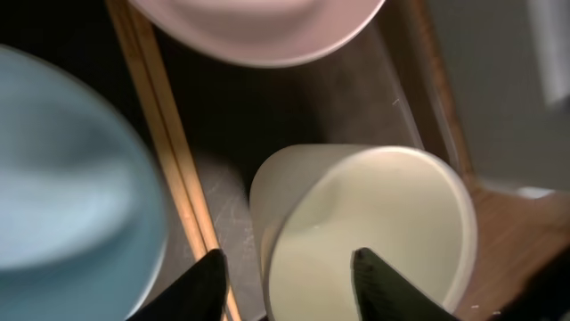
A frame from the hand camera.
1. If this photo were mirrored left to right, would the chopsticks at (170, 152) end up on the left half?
no
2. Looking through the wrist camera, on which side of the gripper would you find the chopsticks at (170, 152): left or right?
left
